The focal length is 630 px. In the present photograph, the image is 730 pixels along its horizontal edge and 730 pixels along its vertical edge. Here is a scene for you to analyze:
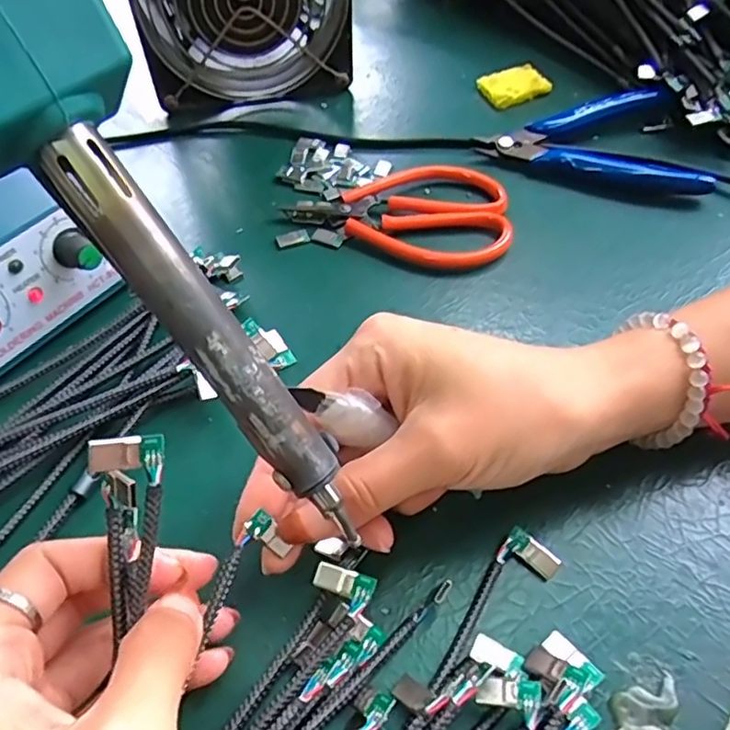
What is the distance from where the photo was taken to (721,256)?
30.7 cm

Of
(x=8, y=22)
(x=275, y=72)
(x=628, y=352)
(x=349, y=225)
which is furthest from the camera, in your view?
(x=275, y=72)

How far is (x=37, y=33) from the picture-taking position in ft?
0.355

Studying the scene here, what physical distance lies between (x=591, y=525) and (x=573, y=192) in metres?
0.183

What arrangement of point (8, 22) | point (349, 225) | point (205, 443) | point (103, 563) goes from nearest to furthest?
point (8, 22) < point (103, 563) < point (205, 443) < point (349, 225)

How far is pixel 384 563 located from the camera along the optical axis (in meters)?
0.225

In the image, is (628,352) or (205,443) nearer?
(628,352)

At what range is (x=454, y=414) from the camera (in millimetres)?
186

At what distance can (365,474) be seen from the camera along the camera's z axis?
7.48 inches

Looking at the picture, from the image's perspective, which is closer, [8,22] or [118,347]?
[8,22]

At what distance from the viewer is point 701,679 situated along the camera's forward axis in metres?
0.199

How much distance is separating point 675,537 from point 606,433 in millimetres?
61

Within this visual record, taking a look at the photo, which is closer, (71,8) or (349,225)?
(71,8)

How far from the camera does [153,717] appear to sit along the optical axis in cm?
14.0

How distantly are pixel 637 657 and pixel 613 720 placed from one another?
0.022 metres

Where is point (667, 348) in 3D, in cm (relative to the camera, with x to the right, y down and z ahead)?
(9.9, -0.5, 20.6)

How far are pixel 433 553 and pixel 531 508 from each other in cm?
4.1

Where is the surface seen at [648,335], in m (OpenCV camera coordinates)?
(0.096, -0.010, 0.213)

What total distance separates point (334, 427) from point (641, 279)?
18.0 cm

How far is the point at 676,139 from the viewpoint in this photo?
0.360 meters

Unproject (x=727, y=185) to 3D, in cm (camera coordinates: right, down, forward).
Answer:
(19.4, -9.6, 33.5)

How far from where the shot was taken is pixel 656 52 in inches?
14.31

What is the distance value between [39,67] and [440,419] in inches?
5.14
